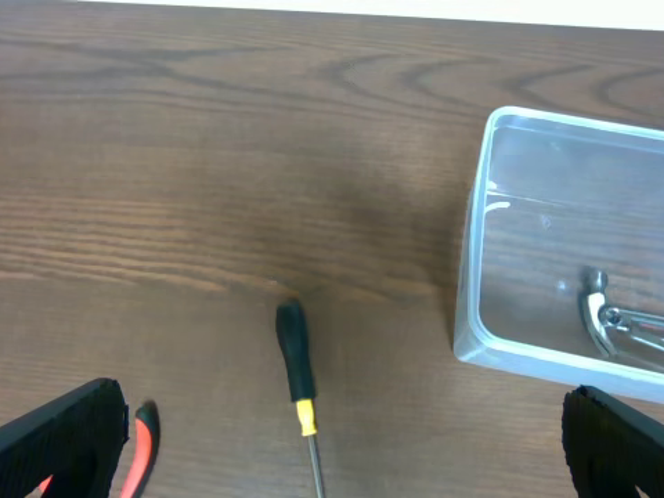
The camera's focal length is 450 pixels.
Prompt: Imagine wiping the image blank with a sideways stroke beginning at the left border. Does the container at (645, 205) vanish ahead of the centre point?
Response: no

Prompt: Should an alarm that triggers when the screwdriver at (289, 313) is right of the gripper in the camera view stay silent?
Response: yes

